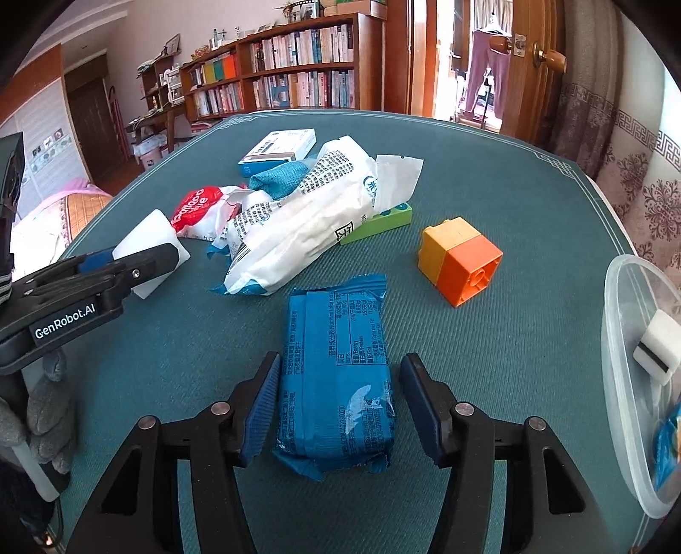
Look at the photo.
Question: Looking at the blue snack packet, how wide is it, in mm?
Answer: 47 millimetres

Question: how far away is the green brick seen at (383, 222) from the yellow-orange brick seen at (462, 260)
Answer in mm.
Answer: 73 millimetres

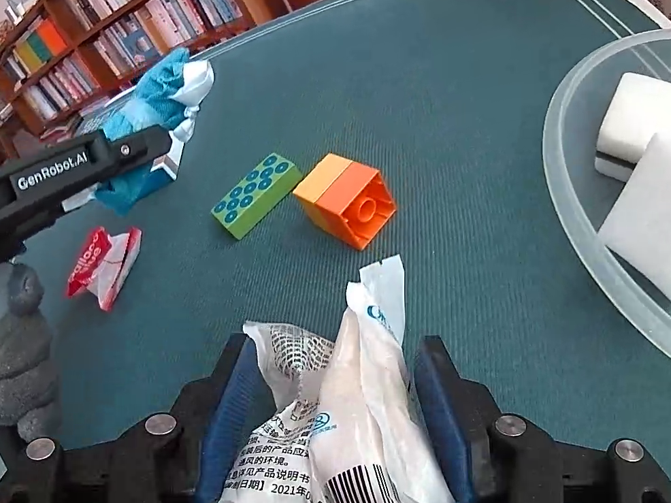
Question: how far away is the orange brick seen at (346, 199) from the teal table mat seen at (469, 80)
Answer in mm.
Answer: 147 millimetres

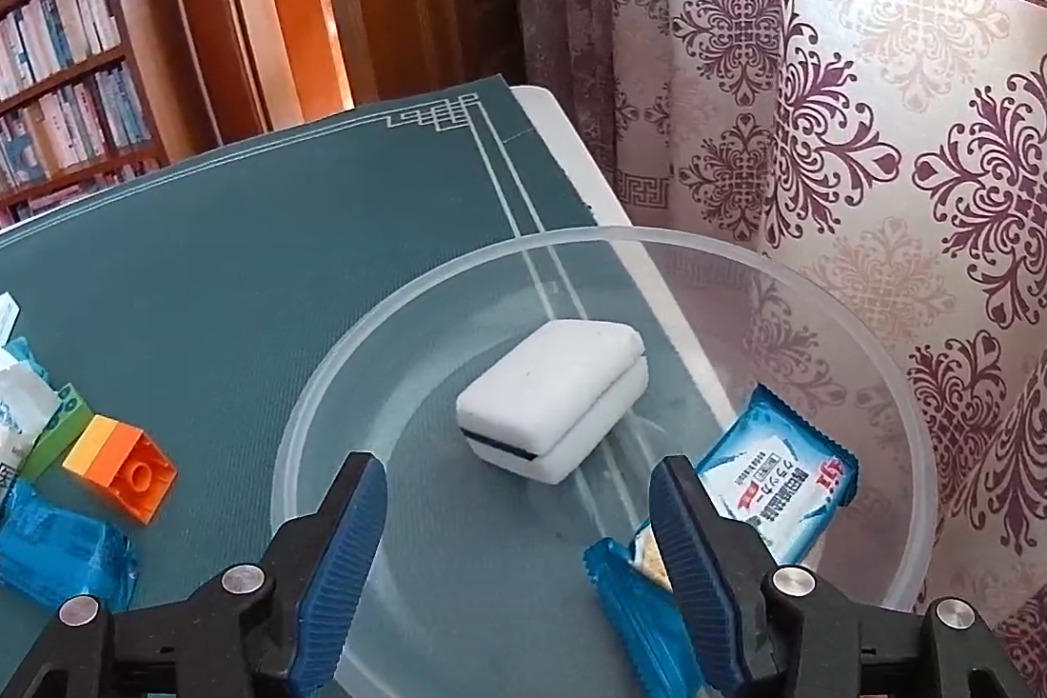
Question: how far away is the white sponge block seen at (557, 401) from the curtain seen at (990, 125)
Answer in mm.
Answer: 243 millimetres

